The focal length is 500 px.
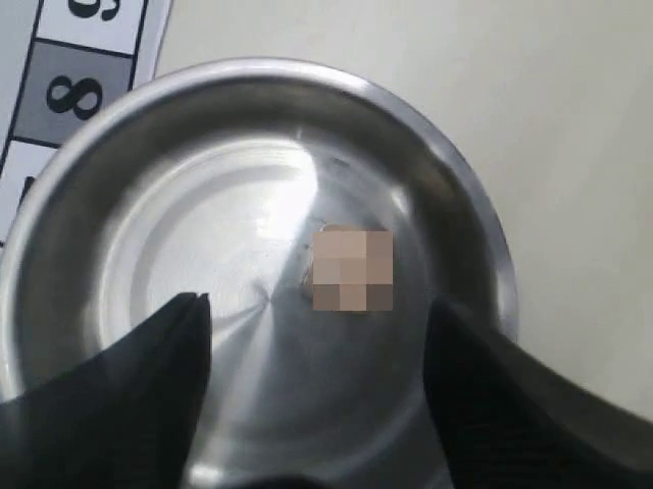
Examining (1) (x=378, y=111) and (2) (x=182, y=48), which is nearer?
(1) (x=378, y=111)

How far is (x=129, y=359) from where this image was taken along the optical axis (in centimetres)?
8.3

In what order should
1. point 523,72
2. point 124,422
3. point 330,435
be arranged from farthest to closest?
point 523,72 → point 330,435 → point 124,422

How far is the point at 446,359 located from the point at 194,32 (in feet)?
0.616

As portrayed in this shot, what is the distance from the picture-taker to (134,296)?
0.211m

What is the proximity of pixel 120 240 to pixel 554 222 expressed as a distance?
0.187 meters

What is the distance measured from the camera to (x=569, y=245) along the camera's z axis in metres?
0.222

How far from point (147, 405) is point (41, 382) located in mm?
117

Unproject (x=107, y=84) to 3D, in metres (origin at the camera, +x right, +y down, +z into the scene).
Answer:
(-0.095, -0.060, 0.223)

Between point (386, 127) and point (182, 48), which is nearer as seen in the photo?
point (386, 127)

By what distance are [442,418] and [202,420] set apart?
131 millimetres

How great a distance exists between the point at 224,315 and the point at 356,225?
2.68 inches

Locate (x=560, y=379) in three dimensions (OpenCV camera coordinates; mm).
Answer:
(38, 25, 81)

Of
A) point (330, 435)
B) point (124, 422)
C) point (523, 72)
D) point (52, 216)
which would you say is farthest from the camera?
point (523, 72)

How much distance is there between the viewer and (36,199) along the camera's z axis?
171 mm

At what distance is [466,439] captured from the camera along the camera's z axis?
9.3cm

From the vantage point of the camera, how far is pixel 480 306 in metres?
0.185

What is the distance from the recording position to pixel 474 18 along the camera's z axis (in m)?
0.232

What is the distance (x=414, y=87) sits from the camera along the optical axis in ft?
0.747

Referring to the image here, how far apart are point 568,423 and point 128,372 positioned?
0.064 metres

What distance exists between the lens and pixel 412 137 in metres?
0.186

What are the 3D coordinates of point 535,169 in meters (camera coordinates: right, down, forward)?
(0.094, -0.023, 0.225)
